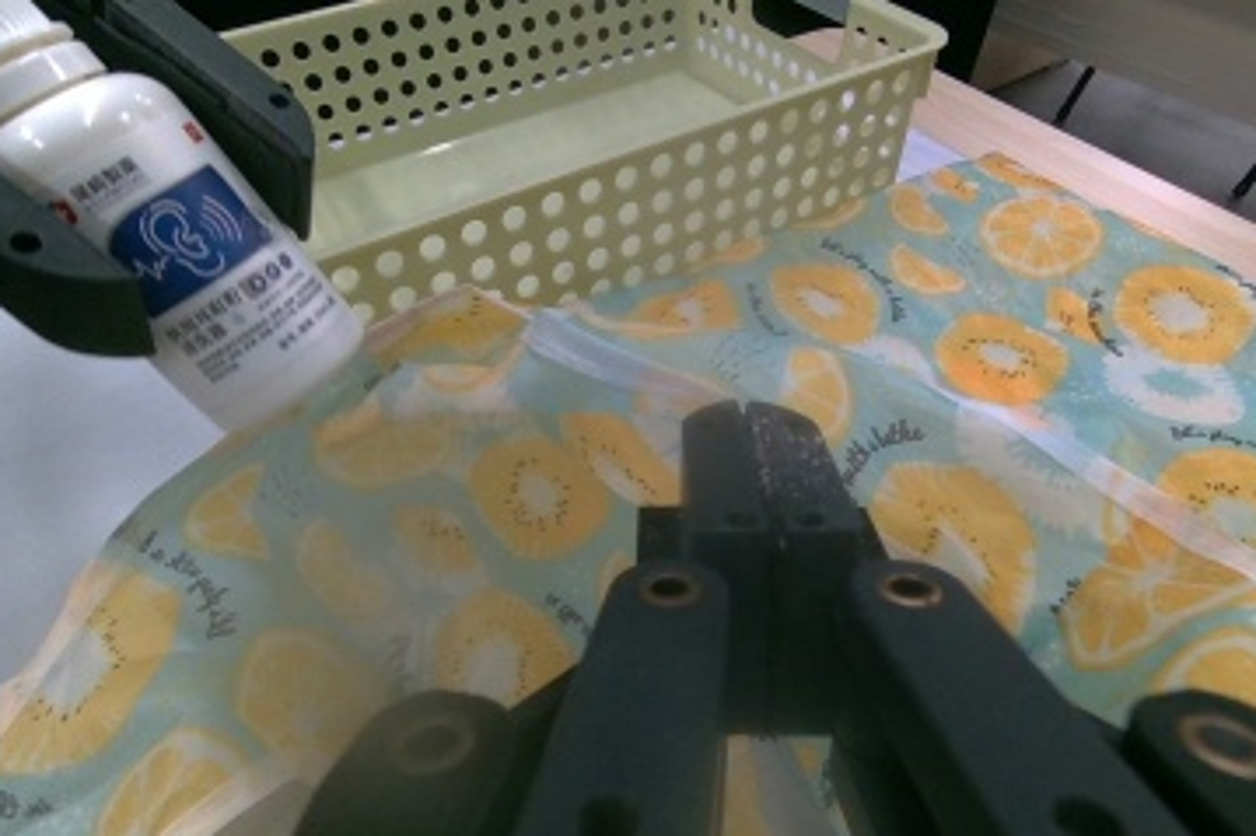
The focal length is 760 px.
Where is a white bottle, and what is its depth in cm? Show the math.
Pixel: (96, 141)
Endpoints: (82, 233), (205, 129)
Size in the image = sqrt((205 - 82)^2 + (233 - 129)^2) = 161 px
Real size ≈ 2.4 cm
Distance from the camera = focal length * real size / size in the image = 760 * 2.4 / 161 = 11.3 cm
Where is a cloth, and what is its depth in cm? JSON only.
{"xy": [1121, 435], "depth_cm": 26.2}
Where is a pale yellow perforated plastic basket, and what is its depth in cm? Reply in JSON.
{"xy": [568, 141], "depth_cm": 43.4}
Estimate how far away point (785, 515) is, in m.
0.083
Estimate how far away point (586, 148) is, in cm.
42.7
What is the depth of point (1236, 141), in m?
1.636
